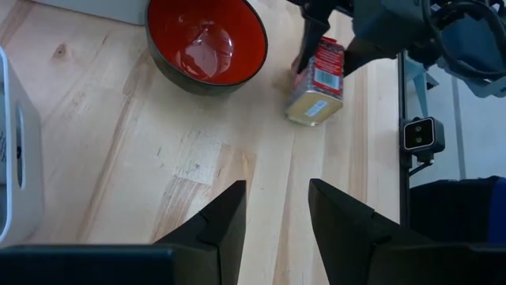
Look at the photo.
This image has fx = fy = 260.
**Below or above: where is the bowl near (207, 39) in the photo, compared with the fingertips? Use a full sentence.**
In the photo, the bowl near (207, 39) is above the fingertips.

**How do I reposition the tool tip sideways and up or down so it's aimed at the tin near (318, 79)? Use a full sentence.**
Aiming the tool tip at the tin without moving forward requires 5.6 cm right and 2.8 cm up.

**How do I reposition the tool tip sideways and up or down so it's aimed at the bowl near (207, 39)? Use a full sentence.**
Aiming the tool tip at the bowl without moving forward requires 6.1 cm left and 6.7 cm up.

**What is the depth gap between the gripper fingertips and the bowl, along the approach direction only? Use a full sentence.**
Ignoring sideways offset, the bowl is ahead of the fingertips along the gripper's pointing direction by 19.4 cm.

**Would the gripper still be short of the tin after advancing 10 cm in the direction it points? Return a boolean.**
true

